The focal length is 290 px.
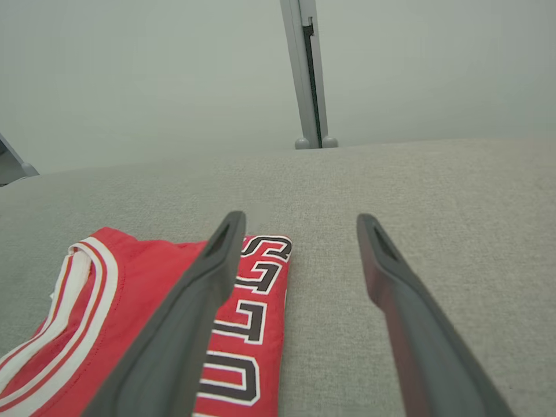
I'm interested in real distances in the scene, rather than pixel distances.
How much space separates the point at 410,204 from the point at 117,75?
0.749 meters

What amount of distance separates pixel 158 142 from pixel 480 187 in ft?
2.560

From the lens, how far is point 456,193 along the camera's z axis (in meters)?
0.276

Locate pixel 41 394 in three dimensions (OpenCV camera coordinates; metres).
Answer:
(-0.154, 0.121, 0.189)

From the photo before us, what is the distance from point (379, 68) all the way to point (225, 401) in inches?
24.00

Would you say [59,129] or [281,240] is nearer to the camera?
[281,240]

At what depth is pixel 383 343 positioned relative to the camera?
183 millimetres

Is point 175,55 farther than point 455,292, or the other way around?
point 175,55

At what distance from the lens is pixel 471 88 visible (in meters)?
0.536

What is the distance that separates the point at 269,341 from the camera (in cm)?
18.2

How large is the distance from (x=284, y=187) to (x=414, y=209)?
0.150m

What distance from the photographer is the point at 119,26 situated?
62.7 centimetres

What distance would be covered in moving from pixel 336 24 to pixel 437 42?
197mm

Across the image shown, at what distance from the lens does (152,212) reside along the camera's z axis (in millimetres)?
358

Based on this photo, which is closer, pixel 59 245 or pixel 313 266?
pixel 313 266

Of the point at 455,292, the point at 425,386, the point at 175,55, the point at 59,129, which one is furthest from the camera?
the point at 59,129

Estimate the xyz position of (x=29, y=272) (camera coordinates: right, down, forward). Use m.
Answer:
(-0.268, 0.069, 0.320)

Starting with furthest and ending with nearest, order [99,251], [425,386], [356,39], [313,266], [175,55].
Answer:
[175,55], [356,39], [99,251], [313,266], [425,386]

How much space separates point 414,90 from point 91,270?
626 millimetres

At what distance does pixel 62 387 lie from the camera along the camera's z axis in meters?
0.190

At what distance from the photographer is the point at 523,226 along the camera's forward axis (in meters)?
0.227

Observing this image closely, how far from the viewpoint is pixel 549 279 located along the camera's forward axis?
18.8 centimetres

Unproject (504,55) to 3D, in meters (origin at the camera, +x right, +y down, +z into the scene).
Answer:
(0.429, -0.292, 0.483)
